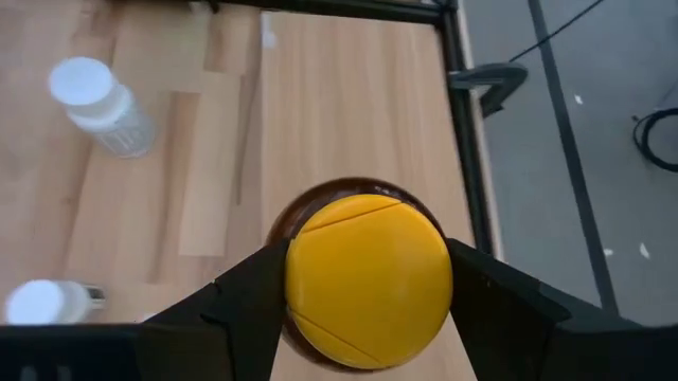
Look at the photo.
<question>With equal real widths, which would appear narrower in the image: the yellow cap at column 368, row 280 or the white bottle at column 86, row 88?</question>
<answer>the white bottle</answer>
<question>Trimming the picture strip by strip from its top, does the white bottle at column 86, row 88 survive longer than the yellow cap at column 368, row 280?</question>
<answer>no</answer>
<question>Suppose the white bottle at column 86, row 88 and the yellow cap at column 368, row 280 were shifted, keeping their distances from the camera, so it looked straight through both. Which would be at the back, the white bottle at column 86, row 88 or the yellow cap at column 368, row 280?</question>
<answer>the white bottle</answer>
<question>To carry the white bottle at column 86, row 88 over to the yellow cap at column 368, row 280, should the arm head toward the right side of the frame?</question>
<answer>yes</answer>
